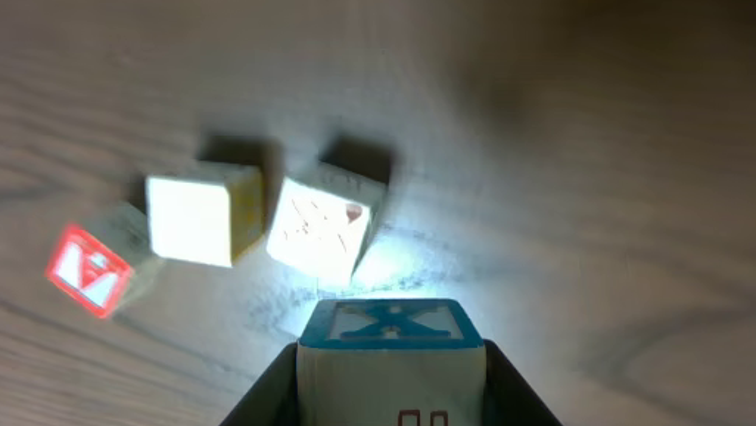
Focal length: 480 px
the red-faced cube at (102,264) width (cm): 4
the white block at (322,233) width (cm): 3
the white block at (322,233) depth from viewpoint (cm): 16
